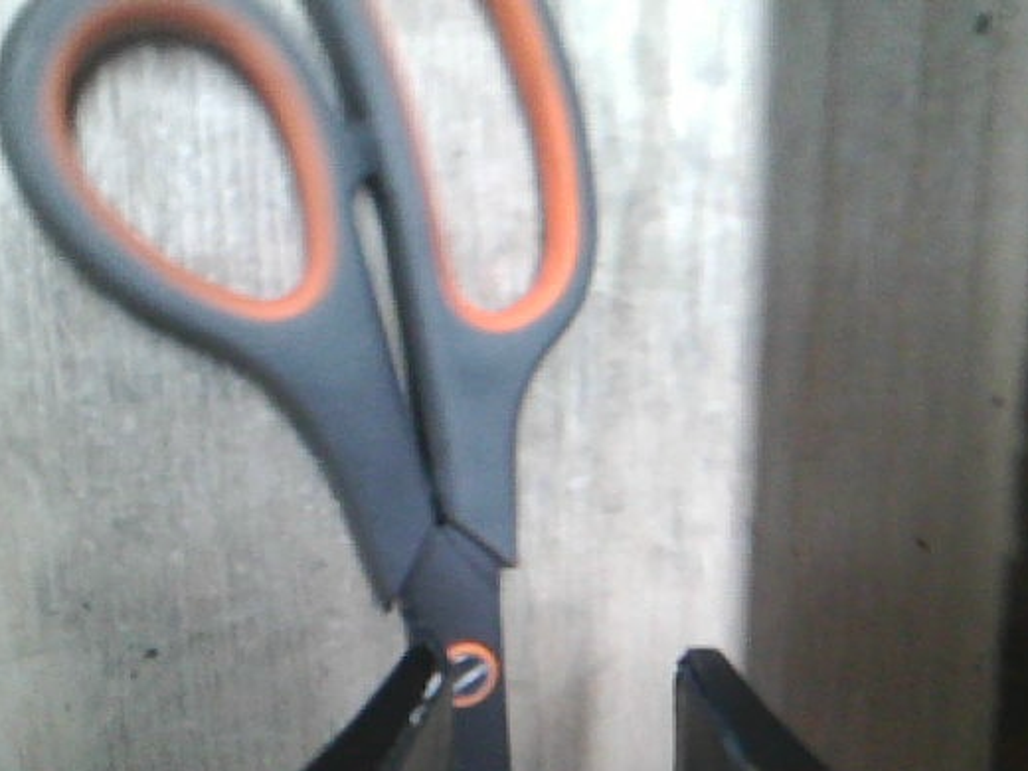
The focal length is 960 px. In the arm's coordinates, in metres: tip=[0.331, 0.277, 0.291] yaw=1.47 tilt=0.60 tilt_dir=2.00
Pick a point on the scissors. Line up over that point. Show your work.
Scissors: pixel (416, 449)
Where the gripper would land: (437, 633)
Error right in the image ≈ -0.004 m
Error up in the image ≈ 0.031 m
Image right, in the arm's axes = (cos(yaw), sin(yaw)) = (cos(1.47), sin(1.47)) = (0.101, 0.995)
Image up, in the arm's axes = (-sin(yaw), cos(yaw)) = (-0.995, 0.101)
Move = error right × image right + error up × image up = -0.004 × (0.101, 0.995) + 0.031 × (-0.995, 0.101) = (-0.031, -0.001) m
Goal = tip + move = (0.331, 0.277) + (-0.031, -0.001) = (0.300, 0.276) m
Length of the move = √((-0.031)² + (-0.001)²) = 0.031 m
Lined up to begin with (within 0.02 m)? 0.031 ≥ 0.02, so no
